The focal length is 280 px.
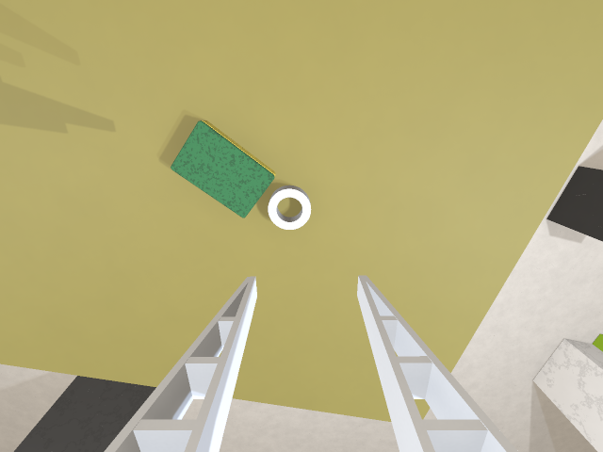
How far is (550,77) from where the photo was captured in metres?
0.31

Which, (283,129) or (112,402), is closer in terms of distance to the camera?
(283,129)

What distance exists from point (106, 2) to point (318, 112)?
236 mm

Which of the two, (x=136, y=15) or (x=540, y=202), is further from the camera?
(x=540, y=202)

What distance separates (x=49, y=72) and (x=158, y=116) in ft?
0.38

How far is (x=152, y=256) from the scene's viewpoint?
0.38 metres

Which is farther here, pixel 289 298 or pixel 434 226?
pixel 289 298

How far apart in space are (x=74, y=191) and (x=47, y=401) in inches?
87.05

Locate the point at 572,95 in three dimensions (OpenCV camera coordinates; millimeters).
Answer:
(311, -150, 318)

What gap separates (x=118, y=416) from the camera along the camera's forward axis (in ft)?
4.46

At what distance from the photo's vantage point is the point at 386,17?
286 millimetres

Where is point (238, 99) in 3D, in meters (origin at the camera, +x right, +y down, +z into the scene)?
(-0.070, -0.142, 0.310)

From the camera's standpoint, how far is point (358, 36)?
0.29m

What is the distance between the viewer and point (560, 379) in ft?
5.30

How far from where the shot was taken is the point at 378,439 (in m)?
1.94

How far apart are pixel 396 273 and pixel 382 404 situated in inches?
10.67

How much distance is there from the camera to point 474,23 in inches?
11.41
